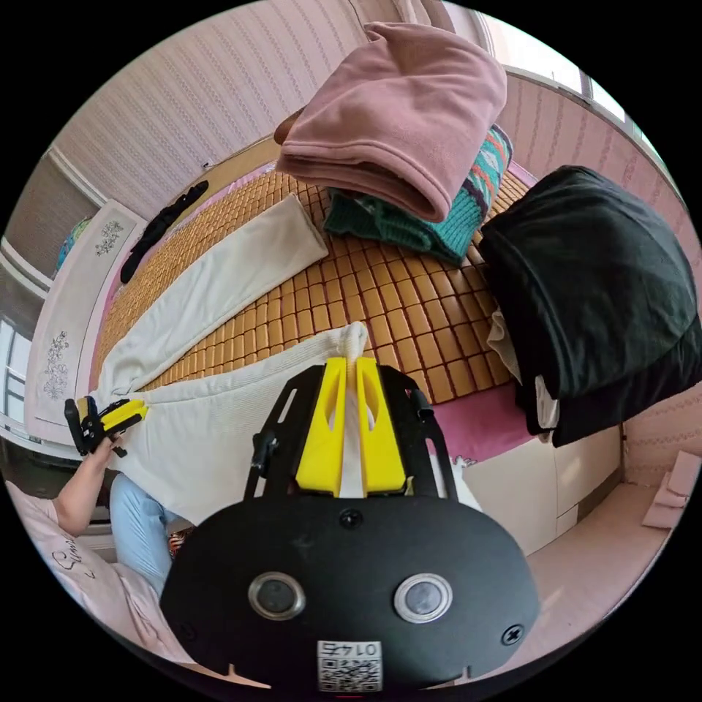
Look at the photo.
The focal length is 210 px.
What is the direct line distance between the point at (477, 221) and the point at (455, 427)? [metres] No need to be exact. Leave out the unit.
0.32
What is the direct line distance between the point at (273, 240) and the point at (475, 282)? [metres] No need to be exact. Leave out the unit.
0.41
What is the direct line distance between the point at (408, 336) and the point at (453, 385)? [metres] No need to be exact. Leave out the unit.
0.09
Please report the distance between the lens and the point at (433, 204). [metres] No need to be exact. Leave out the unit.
0.18
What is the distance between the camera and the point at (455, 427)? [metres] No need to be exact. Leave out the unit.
0.24
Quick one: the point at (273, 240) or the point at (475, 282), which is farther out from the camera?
point at (273, 240)
